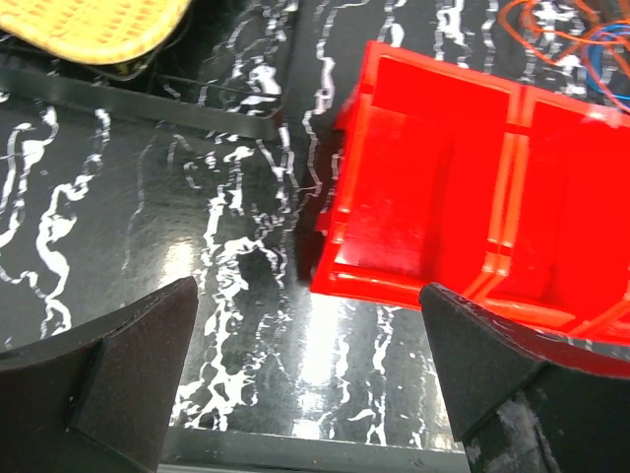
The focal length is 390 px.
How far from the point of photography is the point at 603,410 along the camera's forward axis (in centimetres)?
6.0

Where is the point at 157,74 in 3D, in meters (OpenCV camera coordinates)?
(-0.128, -0.133, 0.305)

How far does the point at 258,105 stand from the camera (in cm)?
32.4

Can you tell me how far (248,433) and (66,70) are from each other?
0.33 meters

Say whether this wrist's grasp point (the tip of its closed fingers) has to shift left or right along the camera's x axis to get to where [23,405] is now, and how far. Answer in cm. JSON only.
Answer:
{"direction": "left", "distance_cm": 4.2}

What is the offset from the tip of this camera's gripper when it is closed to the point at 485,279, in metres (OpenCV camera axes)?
(0.124, 0.009, 0.126)

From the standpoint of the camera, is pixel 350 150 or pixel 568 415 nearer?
pixel 568 415

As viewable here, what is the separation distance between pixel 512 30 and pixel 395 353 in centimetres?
32.7

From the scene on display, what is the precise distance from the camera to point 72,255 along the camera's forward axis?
296 millimetres

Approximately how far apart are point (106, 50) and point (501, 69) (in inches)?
13.30

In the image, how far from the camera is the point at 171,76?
31.1 centimetres

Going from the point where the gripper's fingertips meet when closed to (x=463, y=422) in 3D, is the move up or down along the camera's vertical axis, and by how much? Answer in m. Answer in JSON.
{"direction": "down", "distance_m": 0.034}

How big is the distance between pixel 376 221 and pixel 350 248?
0.109ft

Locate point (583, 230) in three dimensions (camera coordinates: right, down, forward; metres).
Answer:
(0.235, -0.009, 0.335)

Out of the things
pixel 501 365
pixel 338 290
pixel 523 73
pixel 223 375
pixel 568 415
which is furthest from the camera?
pixel 523 73

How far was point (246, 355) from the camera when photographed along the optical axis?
1.039 ft

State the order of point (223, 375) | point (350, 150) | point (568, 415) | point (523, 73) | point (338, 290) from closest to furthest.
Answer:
point (568, 415), point (350, 150), point (338, 290), point (223, 375), point (523, 73)

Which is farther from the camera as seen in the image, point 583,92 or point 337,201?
point 583,92

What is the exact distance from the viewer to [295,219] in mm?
326

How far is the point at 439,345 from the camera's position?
0.13 metres

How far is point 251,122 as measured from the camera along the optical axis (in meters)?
0.27

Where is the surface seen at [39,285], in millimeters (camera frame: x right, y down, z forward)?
(-213, 35, 292)

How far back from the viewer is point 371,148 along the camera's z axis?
335 mm

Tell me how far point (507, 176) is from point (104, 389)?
0.904ft

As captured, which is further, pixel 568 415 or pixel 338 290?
pixel 338 290

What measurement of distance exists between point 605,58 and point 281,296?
400 millimetres

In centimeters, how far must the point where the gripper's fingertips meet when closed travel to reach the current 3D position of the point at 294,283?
17.7
